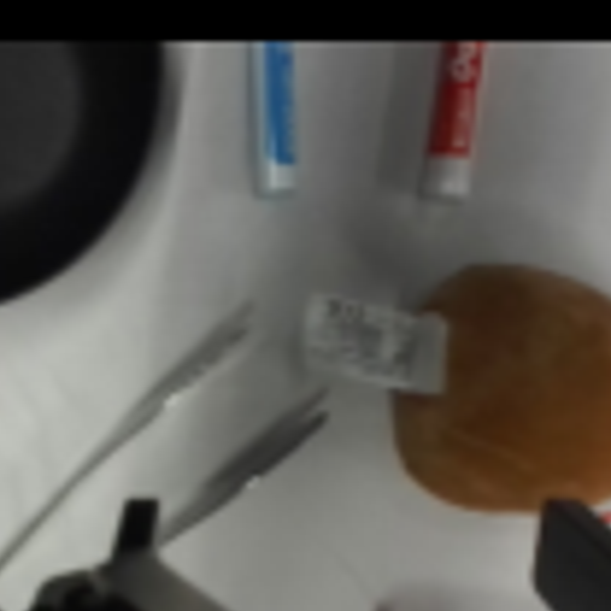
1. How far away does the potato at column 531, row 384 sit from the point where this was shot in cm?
About 25.4 cm
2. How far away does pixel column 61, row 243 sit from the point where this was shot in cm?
About 27.7 cm
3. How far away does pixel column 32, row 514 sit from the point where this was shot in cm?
About 31.8 cm
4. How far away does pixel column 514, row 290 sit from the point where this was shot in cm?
About 26.9 cm
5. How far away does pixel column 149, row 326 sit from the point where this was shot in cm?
About 31.7 cm
